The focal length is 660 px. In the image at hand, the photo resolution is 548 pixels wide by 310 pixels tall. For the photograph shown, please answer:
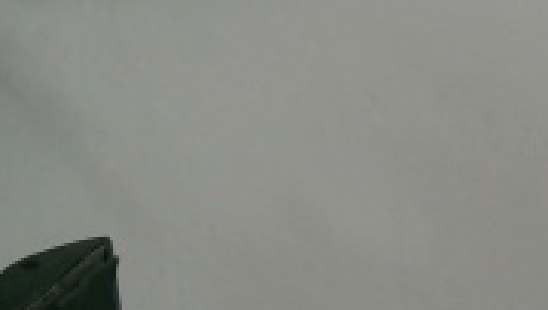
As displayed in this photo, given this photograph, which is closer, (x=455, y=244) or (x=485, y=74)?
(x=455, y=244)

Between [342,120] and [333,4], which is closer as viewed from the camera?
[342,120]

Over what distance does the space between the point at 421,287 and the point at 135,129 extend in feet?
0.364

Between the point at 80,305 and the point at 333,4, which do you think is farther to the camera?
the point at 333,4

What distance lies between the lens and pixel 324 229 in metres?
0.202

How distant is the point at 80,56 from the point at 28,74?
0.019 metres

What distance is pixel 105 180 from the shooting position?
0.224 m

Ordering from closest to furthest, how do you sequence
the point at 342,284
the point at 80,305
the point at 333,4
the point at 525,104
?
the point at 80,305, the point at 342,284, the point at 525,104, the point at 333,4

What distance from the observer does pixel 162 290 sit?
198 mm

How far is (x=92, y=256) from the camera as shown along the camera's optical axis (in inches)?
3.38

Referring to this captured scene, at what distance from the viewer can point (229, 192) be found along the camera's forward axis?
8.47 inches

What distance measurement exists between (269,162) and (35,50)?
0.103 metres

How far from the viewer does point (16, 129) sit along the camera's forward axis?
242mm

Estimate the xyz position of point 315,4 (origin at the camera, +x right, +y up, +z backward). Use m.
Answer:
(0.017, 0.057, -0.260)

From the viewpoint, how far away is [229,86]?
24.2cm

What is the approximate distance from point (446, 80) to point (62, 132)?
13.2 centimetres

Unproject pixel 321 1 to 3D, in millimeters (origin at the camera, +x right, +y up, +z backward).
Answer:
(19, 58, -261)

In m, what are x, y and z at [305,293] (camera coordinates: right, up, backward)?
(0.009, -0.040, -0.191)

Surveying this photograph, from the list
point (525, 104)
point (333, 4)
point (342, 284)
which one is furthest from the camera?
point (333, 4)

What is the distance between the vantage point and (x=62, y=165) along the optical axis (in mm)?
230

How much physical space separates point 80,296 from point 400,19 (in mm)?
195

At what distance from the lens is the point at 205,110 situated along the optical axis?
236 millimetres

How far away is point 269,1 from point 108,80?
67mm
